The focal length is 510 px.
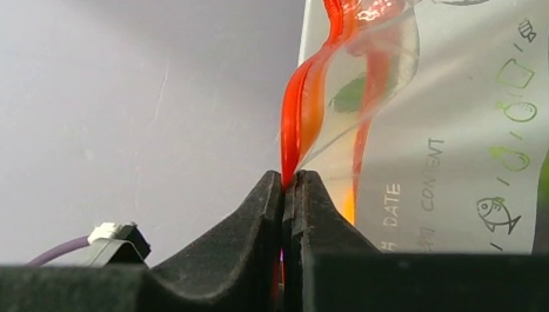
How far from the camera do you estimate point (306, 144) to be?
13.7 centimetres

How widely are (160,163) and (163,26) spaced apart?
21.1 cm

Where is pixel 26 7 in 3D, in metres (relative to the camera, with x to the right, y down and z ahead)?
(-0.350, -0.211, 0.736)

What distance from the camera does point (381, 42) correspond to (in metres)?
0.18

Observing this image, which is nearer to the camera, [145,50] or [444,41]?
[444,41]

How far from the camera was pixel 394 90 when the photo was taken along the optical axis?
0.567 ft

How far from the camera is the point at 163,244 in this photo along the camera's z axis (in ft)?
2.45

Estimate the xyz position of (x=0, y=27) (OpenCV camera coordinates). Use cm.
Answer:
(-37.8, -17.9, 72.4)

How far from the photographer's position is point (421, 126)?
17.5 centimetres

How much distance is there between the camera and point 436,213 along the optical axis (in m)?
0.17

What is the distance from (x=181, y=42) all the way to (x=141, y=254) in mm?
535

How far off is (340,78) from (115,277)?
0.416 ft

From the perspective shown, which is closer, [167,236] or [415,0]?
[415,0]

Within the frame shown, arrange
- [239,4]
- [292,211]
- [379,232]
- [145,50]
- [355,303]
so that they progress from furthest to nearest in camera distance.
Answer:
1. [239,4]
2. [145,50]
3. [379,232]
4. [292,211]
5. [355,303]

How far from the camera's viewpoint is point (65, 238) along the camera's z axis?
28.07 inches

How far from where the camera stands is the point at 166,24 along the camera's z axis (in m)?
0.79

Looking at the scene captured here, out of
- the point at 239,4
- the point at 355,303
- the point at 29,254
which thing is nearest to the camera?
the point at 355,303

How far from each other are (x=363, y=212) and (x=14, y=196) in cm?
65.6

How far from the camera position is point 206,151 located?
78.0cm

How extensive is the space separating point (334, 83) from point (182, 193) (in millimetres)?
630

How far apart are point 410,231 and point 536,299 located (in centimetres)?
14.0

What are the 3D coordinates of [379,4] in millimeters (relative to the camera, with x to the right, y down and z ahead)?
(40, -57, 186)

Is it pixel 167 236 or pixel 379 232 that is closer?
pixel 379 232
